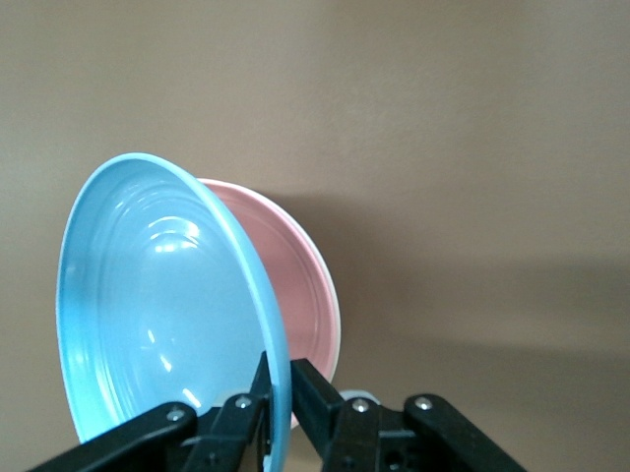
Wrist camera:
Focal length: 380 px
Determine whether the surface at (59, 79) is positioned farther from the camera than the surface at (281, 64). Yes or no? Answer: yes
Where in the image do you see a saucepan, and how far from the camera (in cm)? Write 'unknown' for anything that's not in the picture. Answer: unknown
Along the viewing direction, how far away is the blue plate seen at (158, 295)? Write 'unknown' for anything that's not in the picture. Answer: 20.3 cm
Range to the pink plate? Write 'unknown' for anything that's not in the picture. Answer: 25.9 cm
